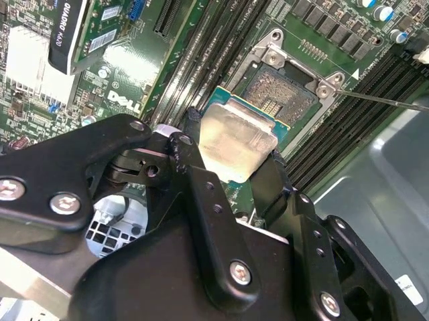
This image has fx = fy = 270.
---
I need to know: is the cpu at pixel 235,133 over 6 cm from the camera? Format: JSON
{"estimate": true}
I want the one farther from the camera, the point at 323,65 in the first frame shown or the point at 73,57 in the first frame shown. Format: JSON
{"estimate": "point at 323,65 in the first frame shown"}
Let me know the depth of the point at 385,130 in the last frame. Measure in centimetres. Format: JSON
{"estimate_cm": 21.3}
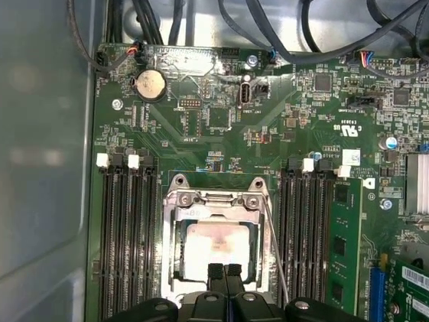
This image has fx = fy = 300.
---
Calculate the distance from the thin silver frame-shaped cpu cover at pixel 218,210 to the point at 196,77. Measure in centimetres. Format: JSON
{"estimate_cm": 9.4}
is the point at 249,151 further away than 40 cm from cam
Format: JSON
{"estimate": false}
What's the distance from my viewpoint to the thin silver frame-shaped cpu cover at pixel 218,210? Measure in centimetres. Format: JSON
{"estimate_cm": 20.8}
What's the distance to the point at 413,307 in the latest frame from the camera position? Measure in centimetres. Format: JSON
{"estimate_cm": 18.0}
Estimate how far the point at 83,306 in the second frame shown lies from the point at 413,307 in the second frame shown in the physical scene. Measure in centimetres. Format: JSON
{"estimate_cm": 21.2}
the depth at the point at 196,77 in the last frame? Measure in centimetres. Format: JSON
{"estimate_cm": 21.5}
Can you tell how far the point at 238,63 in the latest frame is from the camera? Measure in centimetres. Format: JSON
{"estimate_cm": 21.6}
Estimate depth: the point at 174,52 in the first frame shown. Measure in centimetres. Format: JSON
{"estimate_cm": 16.0}
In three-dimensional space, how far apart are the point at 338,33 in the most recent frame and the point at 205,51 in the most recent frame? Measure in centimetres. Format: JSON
{"estimate_cm": 10.5}
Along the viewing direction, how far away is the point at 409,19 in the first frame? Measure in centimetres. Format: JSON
{"estimate_cm": 16.7}
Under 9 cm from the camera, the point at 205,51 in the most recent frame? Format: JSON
{"estimate": false}
